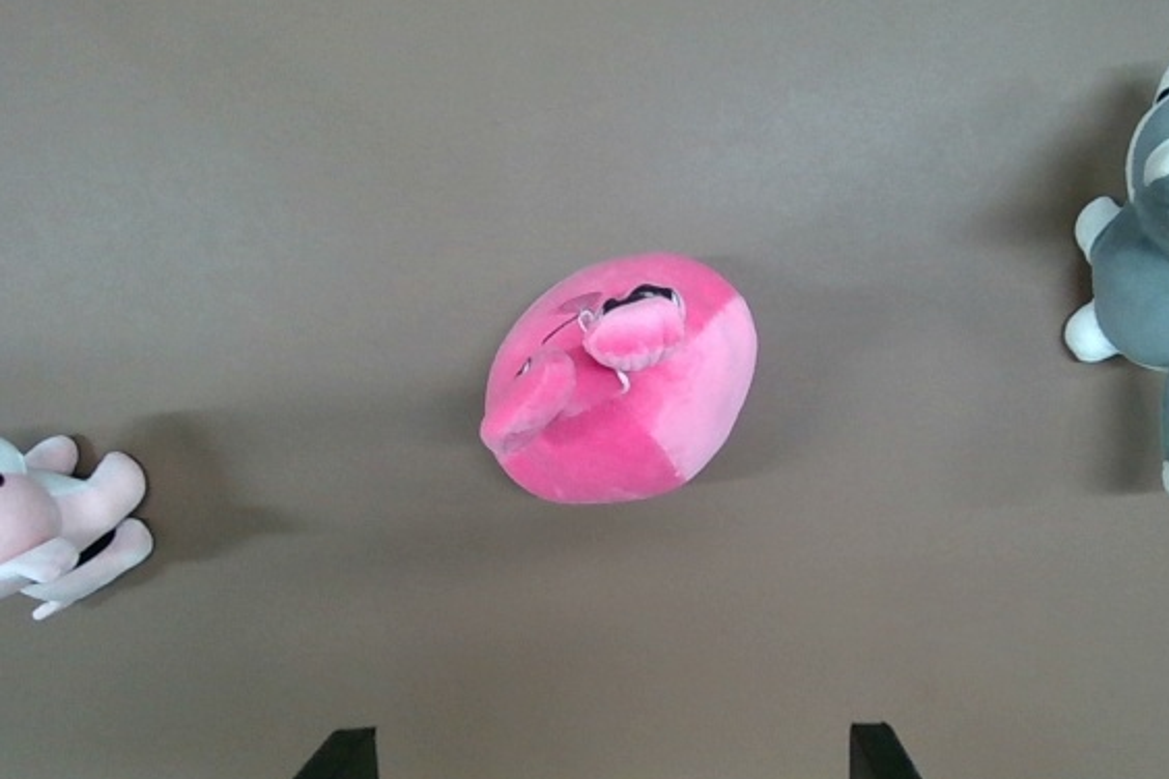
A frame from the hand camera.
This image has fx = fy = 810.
The pink toy at x=618, y=382 is at a depth of 0.436m.
To fit around the pink toy at x=618, y=382, the fingers should spread 0.181m.
